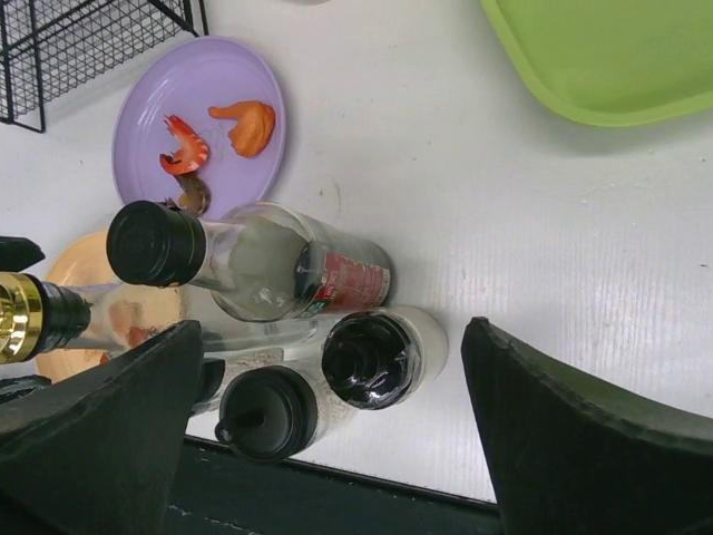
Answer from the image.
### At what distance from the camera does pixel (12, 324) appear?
roughly 16.7 cm

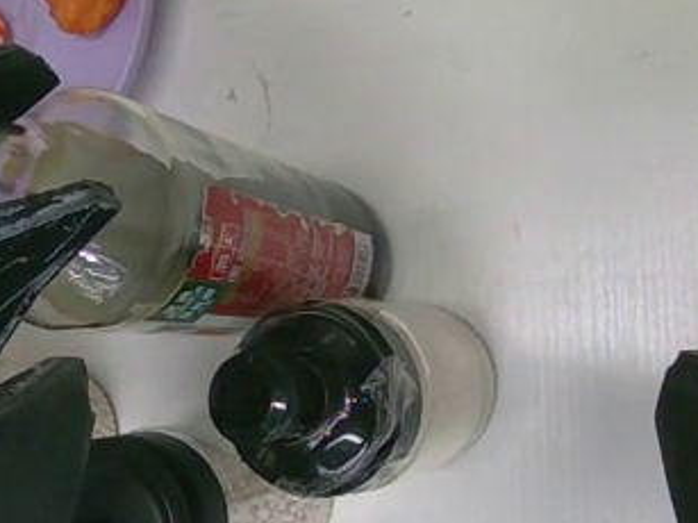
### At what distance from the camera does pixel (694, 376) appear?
roughly 13.3 cm

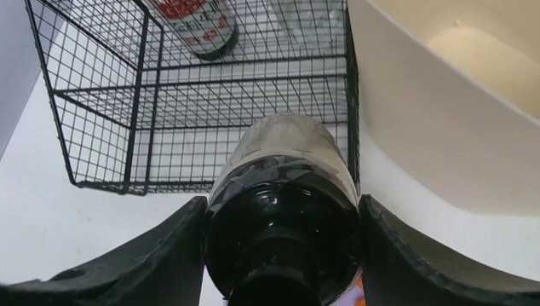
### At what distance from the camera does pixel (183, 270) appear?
roughly 10.0 cm

